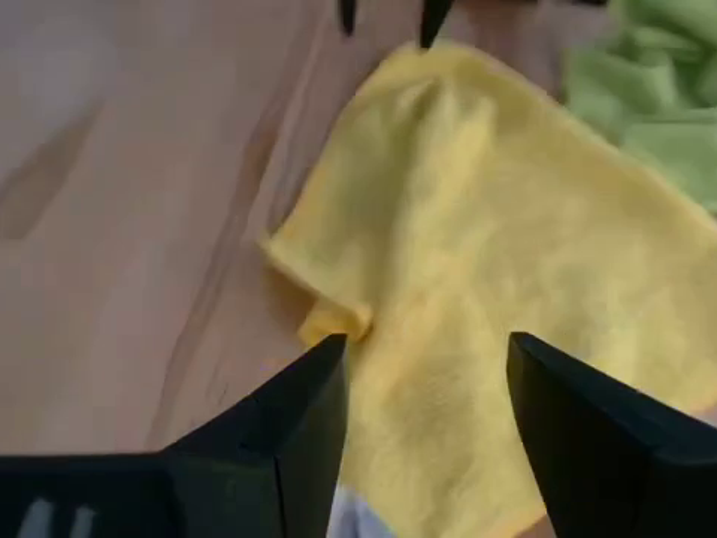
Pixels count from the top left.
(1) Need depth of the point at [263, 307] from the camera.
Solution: 19.8 centimetres.
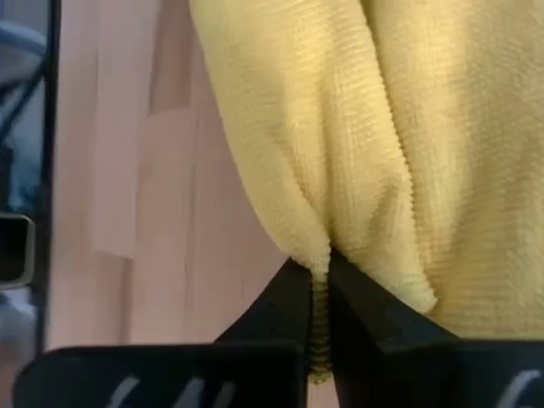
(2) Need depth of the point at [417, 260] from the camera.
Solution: 9.3 centimetres.
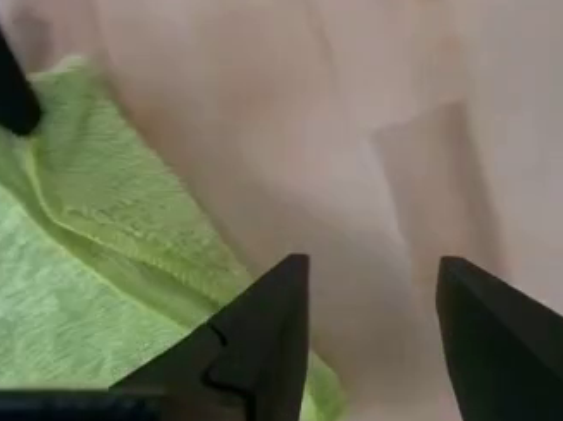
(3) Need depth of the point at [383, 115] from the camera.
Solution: 17.4 centimetres.
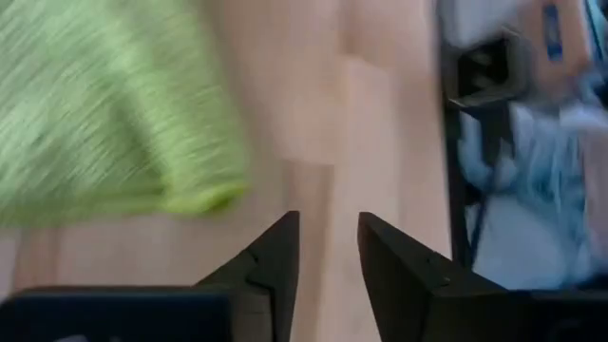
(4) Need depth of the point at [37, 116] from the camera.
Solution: 9.7 centimetres.
